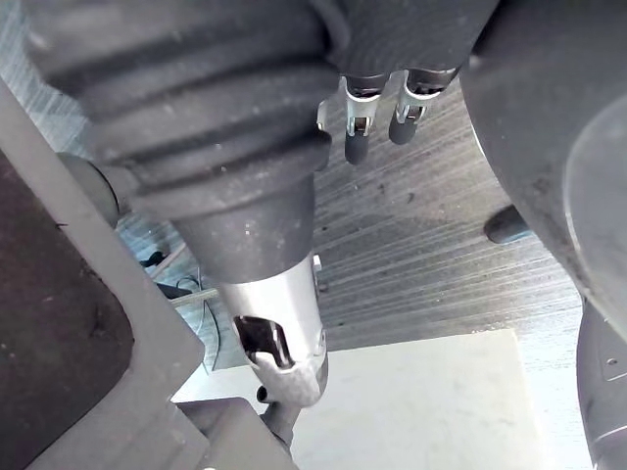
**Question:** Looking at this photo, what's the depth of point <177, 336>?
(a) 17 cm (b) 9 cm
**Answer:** a

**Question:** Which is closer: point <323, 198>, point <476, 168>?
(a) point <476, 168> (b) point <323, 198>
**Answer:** a

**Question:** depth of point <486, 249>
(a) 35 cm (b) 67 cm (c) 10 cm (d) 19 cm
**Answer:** b

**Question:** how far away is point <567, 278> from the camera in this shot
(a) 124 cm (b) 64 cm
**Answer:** b

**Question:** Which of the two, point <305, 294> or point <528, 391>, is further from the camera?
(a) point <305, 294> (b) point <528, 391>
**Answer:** b

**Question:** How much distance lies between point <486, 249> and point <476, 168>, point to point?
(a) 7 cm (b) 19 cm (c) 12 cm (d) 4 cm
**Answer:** b

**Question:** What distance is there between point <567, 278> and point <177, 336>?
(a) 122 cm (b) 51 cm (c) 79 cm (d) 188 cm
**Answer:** c

